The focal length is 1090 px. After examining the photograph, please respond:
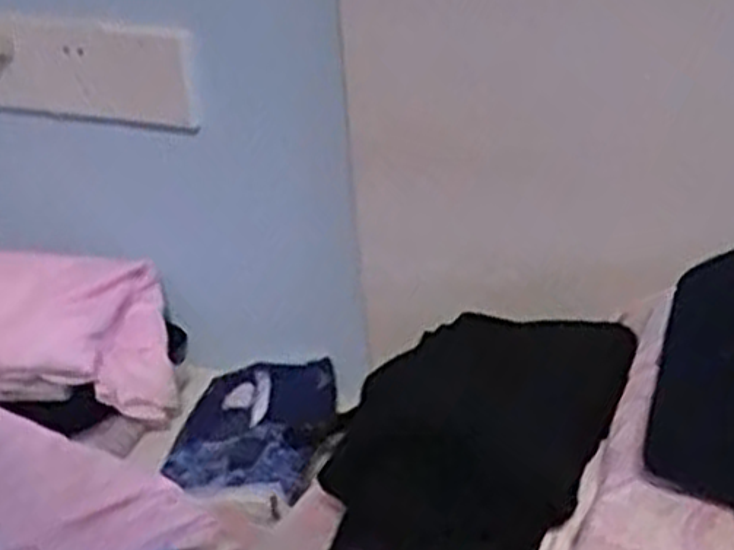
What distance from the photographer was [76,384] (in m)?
0.91

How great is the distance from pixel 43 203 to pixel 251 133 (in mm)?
249

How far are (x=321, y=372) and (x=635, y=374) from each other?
0.36m

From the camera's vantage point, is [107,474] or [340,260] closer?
[107,474]

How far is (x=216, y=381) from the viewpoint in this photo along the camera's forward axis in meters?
0.96

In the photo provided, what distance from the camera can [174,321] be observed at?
1.01 m

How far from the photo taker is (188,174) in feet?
3.07

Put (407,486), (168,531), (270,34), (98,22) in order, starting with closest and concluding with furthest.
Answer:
(407,486), (168,531), (270,34), (98,22)

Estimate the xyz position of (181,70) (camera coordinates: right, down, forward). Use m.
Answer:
(-0.150, -0.165, 0.890)

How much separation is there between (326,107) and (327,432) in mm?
266

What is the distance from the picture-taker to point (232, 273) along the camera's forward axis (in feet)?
3.12

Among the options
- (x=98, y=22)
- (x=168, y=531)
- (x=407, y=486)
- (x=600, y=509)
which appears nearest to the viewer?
(x=600, y=509)

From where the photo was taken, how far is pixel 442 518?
2.035 feet

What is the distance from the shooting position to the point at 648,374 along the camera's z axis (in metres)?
0.63

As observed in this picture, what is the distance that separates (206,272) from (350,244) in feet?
0.55

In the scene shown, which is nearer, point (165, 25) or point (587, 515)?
point (587, 515)

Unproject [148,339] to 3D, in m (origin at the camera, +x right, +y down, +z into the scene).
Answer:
(-0.189, 0.055, 0.948)

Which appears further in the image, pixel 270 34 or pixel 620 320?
pixel 270 34

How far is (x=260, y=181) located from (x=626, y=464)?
0.42m

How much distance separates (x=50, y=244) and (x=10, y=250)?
0.04 metres

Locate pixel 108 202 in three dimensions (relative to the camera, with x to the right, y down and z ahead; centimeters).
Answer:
(-23.2, -6.5, 98.8)

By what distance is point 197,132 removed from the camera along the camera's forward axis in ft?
2.99

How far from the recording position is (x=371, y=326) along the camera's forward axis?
0.89m
